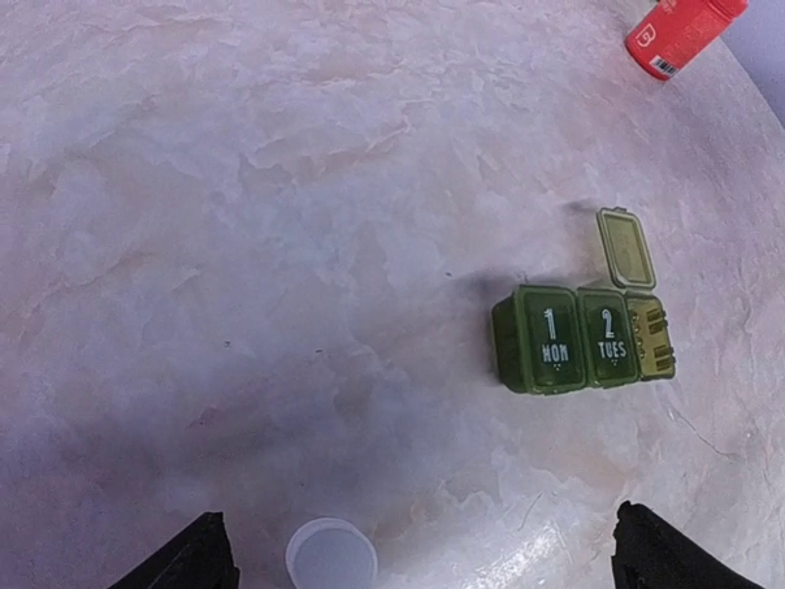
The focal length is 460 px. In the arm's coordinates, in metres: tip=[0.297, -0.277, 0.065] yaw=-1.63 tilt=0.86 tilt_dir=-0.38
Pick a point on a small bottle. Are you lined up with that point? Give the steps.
Small bottle: pixel (680, 26)
Where the gripper would land if it went straight down: (364, 516)
Offset right in the image: about 0.218 m
Offset up in the image: about 0.308 m
Image right, in the arm's axes = (cos(yaw), sin(yaw)) = (cos(-1.63), sin(-1.63)) = (-0.059, -0.998)
Image up, in the arm's axes = (-sin(yaw), cos(yaw)) = (0.998, -0.059)
Move = offset right * image right + offset up * image up = 0.218 * (-0.059, -0.998) + 0.308 * (0.998, -0.059) = (0.295, -0.236) m
Goal = tip + move = (0.297, -0.277) + (0.295, -0.236) = (0.592, -0.513) m
Distance to move = sqrt(0.295^2 + (-0.236)^2) = 0.378 m
Lined up (within 0.02 m)? 0.378 >= 0.02, so no
